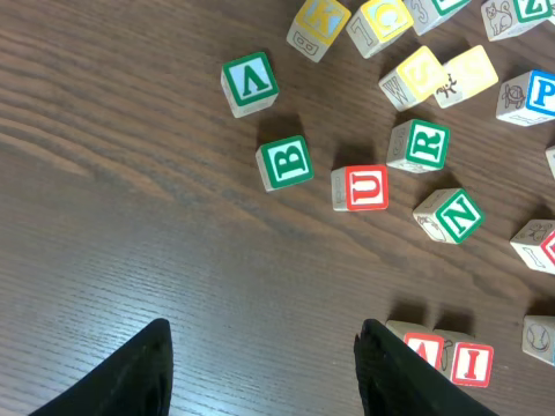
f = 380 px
In the camera image, which side of the block at <532, 94> is the hand on: right or left?
Left
Would shifting the wooden cube at <548, 244> to the right be the way to align it with the stationary gripper? Reply YES or NO.
NO
The wooden cube at <548, 244> won't move. To reach it, does the block at <532, 94> go up or down in the image?
Down
